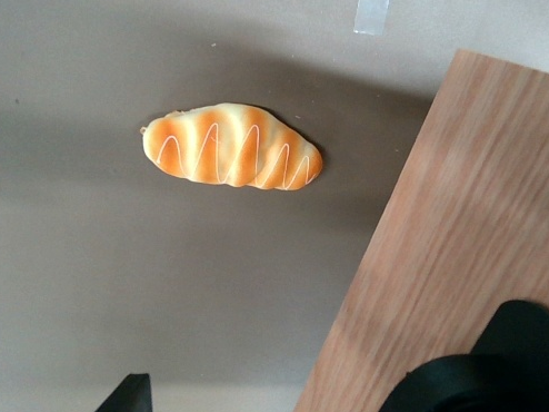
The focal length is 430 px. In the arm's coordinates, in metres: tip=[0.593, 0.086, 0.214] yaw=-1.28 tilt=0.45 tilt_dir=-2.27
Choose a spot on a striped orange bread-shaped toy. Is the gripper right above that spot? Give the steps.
Striped orange bread-shaped toy: pixel (221, 144)
Spot straight below the gripper: (224, 170)
Error right in the image ~ 0.000 m
Error up in the image ~ 0.020 m
Image right, in the arm's axes = (cos(yaw), sin(yaw)) = (cos(-1.28), sin(-1.28)) = (0.287, -0.958)
Image up, in the arm's axes = (-sin(yaw), cos(yaw)) = (0.958, 0.287)
Move = error right * image right + error up * image up = 0.000 * (0.287, -0.958) + 0.020 * (0.958, 0.287) = (0.019, 0.006) m
New position = tip + move = (0.593, 0.086) + (0.019, 0.006) = (0.612, 0.092) m
Length of the move = sqrt(0.019**2 + 0.006**2) = 0.01992 m
Lined up (within 0.02 m)? 0.01992 < 0.02, so yes
